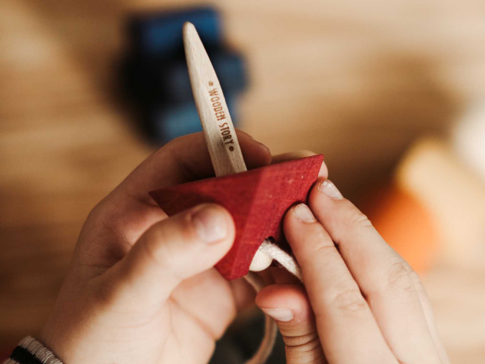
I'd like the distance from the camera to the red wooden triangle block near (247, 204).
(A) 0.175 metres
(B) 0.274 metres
A
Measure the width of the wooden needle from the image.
0.008 metres
